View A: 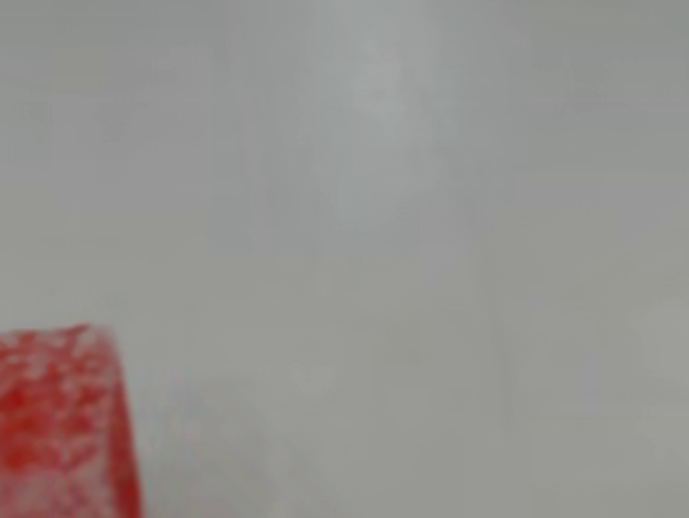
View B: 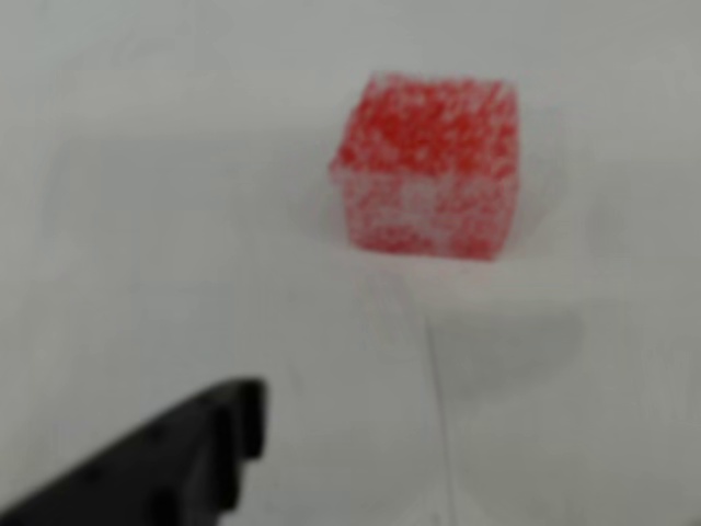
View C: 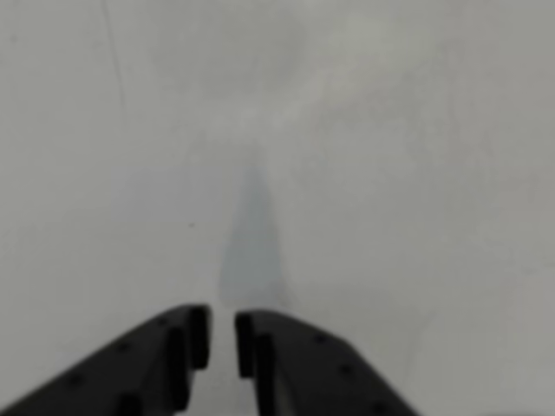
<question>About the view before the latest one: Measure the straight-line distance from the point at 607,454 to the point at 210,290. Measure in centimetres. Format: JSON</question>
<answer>{"answer_cm": 14}</answer>
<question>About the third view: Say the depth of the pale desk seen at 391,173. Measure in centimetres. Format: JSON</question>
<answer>{"answer_cm": 16}</answer>
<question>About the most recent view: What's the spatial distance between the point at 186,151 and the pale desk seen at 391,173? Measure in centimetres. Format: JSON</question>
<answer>{"answer_cm": 6}</answer>
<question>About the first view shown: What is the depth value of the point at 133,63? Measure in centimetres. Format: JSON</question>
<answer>{"answer_cm": 31}</answer>
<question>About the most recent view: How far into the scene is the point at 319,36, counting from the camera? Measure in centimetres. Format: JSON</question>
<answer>{"answer_cm": 16}</answer>
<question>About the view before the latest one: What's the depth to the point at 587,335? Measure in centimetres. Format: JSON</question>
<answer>{"answer_cm": 23}</answer>
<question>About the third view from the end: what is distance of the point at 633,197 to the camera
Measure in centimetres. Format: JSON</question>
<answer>{"answer_cm": 27}</answer>
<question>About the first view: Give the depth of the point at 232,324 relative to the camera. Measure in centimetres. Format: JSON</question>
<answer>{"answer_cm": 25}</answer>
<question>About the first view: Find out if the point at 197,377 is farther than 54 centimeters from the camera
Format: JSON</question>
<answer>{"answer": false}</answer>
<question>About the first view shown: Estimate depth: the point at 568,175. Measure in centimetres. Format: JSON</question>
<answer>{"answer_cm": 28}</answer>
